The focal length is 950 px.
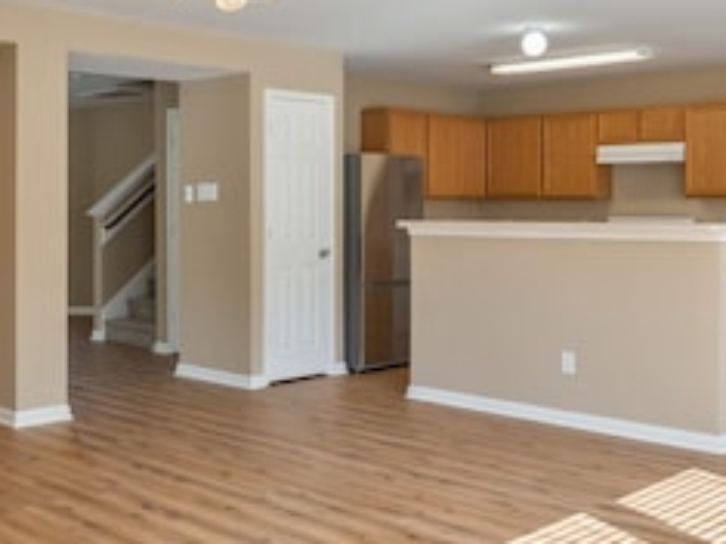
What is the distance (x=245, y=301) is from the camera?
22.5ft

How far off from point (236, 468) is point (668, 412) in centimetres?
242

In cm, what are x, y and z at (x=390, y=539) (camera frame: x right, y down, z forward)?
(9, 104, 380)

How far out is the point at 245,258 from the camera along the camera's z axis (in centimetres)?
683

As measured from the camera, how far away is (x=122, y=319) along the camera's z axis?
365 inches

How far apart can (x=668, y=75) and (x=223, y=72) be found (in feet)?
13.6

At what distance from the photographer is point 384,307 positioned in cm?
784

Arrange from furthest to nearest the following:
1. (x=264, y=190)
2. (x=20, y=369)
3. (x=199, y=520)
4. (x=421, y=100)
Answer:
1. (x=421, y=100)
2. (x=264, y=190)
3. (x=20, y=369)
4. (x=199, y=520)

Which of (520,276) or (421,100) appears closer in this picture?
(520,276)

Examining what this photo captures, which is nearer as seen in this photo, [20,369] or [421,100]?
[20,369]

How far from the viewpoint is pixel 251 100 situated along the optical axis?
264 inches

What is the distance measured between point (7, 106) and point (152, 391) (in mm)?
2327

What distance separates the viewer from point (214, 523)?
12.8ft

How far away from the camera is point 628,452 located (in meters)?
5.30

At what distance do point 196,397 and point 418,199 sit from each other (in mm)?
2793

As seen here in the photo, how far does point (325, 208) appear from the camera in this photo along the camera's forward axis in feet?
24.2

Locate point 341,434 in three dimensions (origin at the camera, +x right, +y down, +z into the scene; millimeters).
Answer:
(-149, 919, 5508)

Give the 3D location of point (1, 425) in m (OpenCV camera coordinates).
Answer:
(-2.15, 0.90, 5.45)

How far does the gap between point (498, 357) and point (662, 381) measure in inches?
40.2

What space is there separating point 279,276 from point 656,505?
3.38 m

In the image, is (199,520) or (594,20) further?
(594,20)

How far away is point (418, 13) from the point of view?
19.2 feet

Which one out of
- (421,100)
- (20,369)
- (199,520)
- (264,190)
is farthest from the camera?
(421,100)
